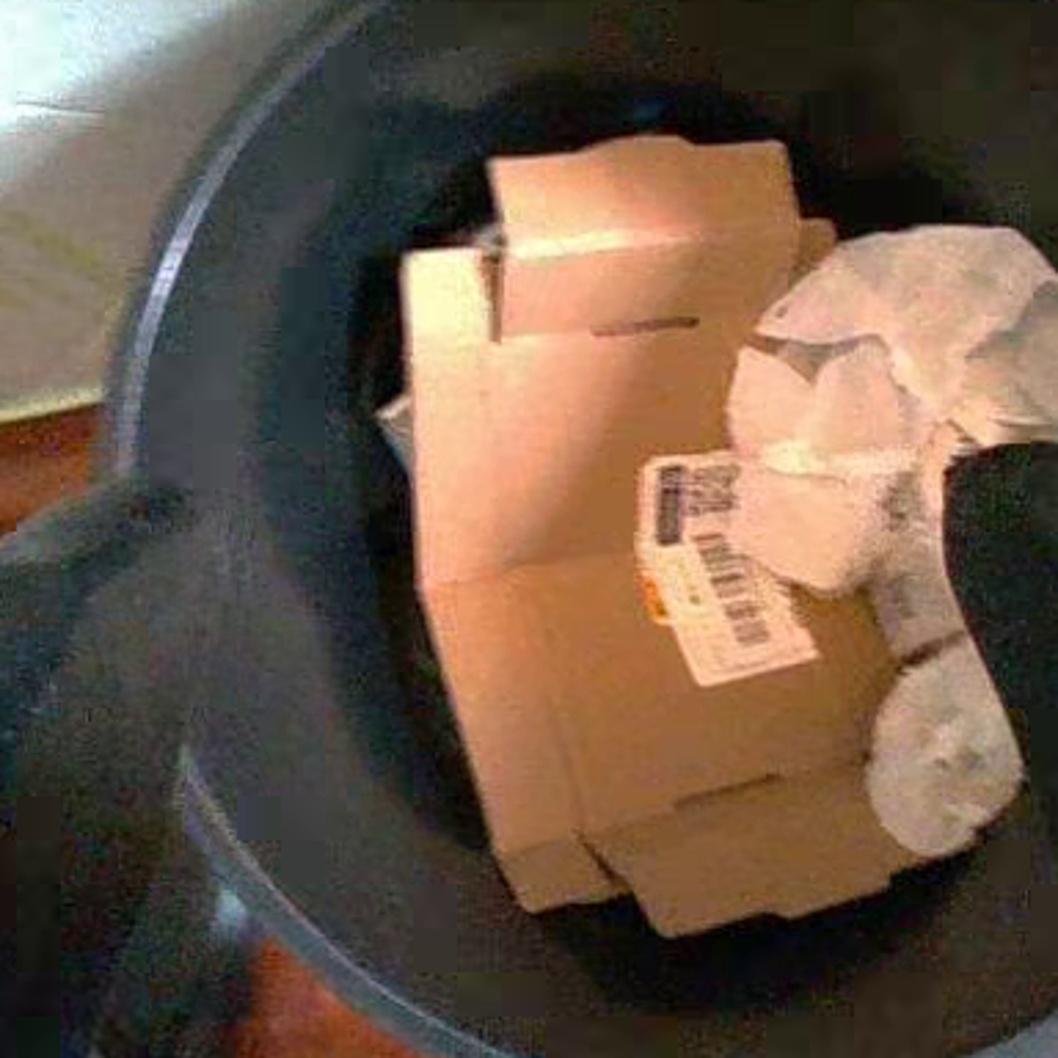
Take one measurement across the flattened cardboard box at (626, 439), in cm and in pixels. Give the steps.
Real size ≈ 23.8 cm
Edges: (581, 153), (703, 929)
Size in pixels = sqrt((703 - 581)^2 + (929 - 153)^2) = 786 px
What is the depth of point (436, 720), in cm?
37.9
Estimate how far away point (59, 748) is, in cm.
6.9
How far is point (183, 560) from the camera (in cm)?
9.1
